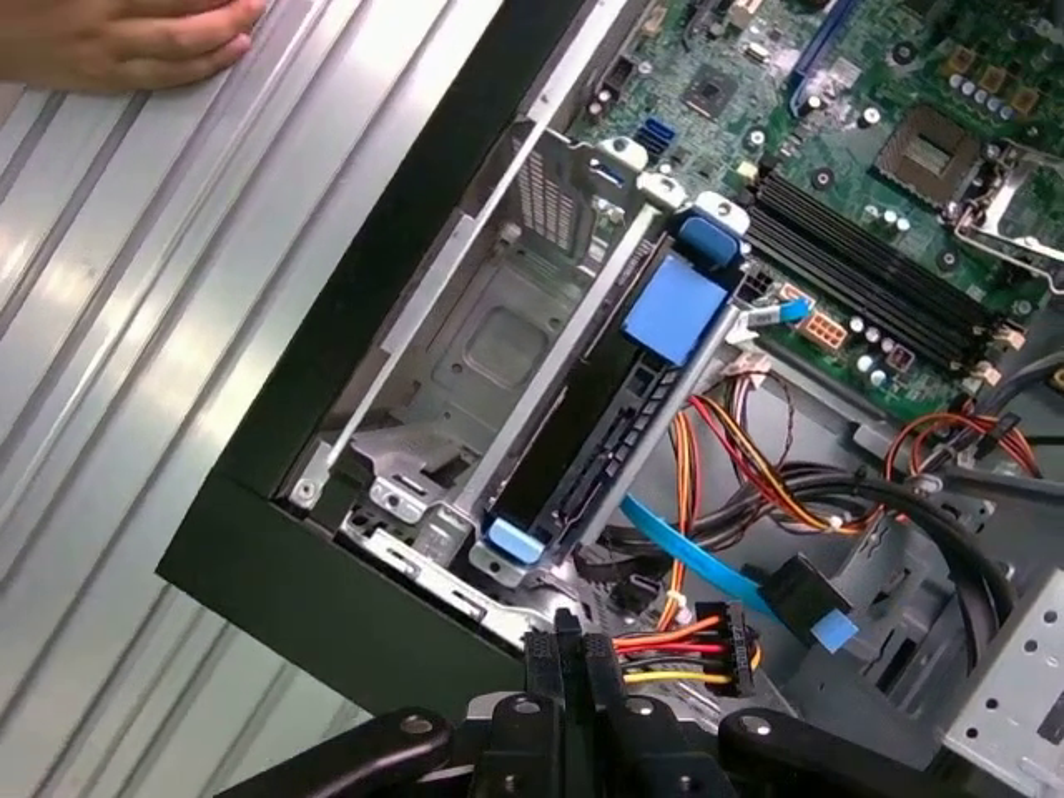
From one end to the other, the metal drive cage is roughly 13.7 centimetres.
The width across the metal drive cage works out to 8.5 centimetres.
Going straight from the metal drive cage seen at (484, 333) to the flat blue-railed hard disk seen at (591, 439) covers 16.4 centimetres.
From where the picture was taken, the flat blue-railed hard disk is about 19.9 centimetres away.
